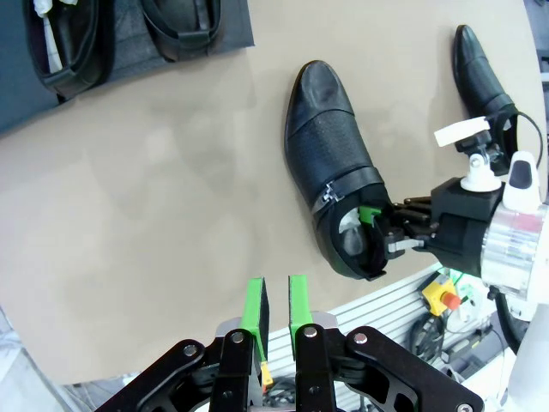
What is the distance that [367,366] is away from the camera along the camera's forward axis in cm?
8.9

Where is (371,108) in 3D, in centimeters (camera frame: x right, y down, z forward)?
(13.5, -14.9, 42.1)

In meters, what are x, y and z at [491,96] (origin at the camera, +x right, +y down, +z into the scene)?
(0.350, -0.189, 0.402)

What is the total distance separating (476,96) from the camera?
422 mm

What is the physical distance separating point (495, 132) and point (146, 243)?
1.813 ft

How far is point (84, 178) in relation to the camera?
0.34 metres

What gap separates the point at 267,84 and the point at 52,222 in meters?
0.34

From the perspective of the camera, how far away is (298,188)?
0.42m

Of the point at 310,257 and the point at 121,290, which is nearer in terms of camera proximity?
the point at 121,290

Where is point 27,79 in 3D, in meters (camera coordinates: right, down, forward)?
(-0.265, -0.140, 0.230)

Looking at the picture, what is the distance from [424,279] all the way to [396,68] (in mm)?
521

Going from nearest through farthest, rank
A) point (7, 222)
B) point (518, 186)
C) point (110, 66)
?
point (518, 186)
point (110, 66)
point (7, 222)

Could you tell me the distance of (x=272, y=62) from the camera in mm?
369

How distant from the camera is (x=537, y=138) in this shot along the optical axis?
55.8 centimetres

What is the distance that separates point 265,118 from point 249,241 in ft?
0.54

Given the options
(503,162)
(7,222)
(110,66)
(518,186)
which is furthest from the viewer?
(503,162)

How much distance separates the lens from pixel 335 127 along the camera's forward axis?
1.176 ft

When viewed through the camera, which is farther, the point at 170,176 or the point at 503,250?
the point at 170,176

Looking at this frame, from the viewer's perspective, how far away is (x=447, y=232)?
0.885ft

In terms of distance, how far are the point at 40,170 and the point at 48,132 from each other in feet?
0.16

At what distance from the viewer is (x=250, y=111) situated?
37.7 centimetres

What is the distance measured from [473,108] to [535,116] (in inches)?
12.22
